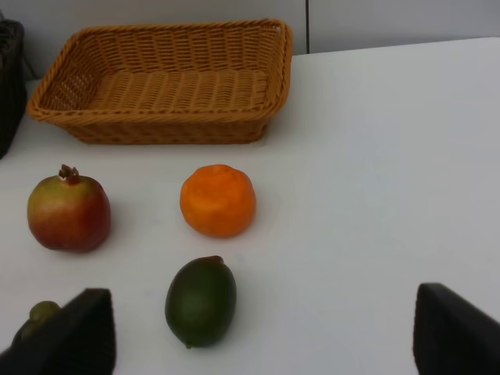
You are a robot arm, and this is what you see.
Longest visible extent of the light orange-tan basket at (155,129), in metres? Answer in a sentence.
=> In real life, the light orange-tan basket at (155,129) is about 0.302 metres long.
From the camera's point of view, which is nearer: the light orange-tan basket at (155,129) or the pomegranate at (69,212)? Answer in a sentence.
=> Measured from the camera, the closer of the light orange-tan basket at (155,129) and the pomegranate at (69,212) is the pomegranate.
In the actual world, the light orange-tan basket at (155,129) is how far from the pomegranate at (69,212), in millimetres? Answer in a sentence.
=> A string stretched from the light orange-tan basket at (155,129) to the pomegranate at (69,212) would measure 151 millimetres.
